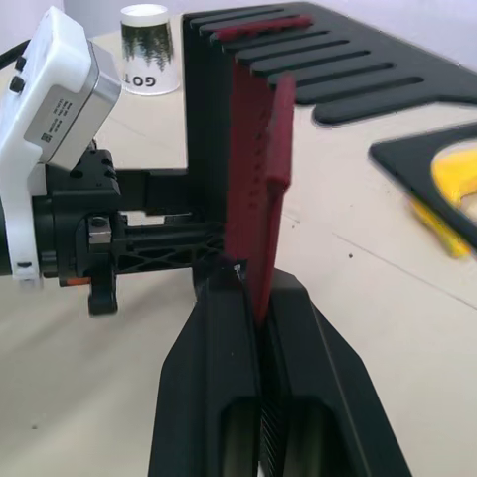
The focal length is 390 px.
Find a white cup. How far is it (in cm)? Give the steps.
Pixel: (150, 74)
Opposite edges: (124, 50), (173, 49)
Size in the image = √((173 − 124)² + (50 − 49)²) = 49 px
Physical size ≈ 6.2 cm
Depth = focal length × physical size ÷ size in the image = 390 × 6.2 ÷ 49 = 49.3 cm
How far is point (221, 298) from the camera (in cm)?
7.1
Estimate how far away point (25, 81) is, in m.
0.125
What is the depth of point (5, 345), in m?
0.228
